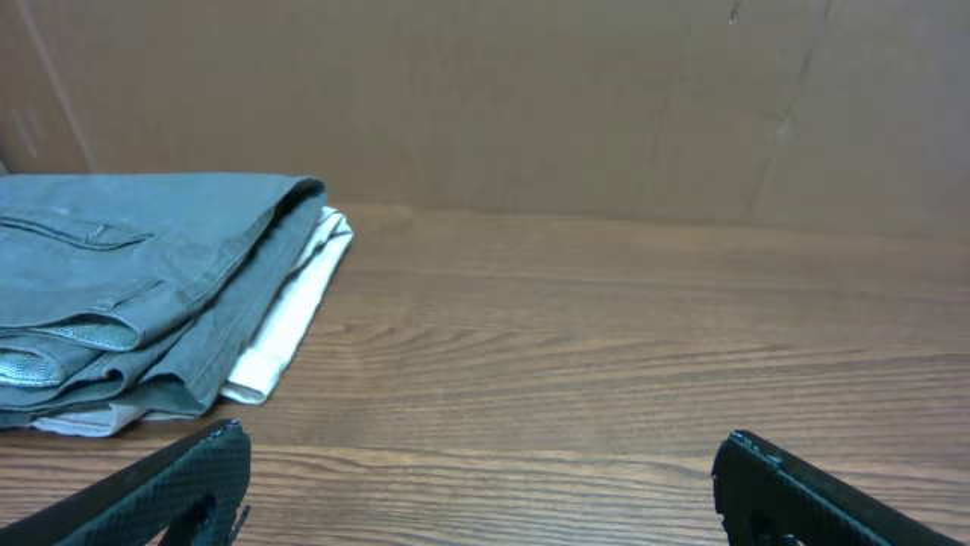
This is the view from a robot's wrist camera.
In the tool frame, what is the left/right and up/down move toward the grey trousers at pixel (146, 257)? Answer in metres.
0.23 metres left; 0.06 metres down
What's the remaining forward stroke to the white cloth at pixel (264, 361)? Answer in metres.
0.20 metres
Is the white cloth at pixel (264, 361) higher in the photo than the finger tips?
Yes
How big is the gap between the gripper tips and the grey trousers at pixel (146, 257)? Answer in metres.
0.33 metres
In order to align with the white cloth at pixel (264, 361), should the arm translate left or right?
Left
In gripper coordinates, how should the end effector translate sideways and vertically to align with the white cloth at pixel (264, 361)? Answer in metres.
0.15 metres left; 0.13 metres down
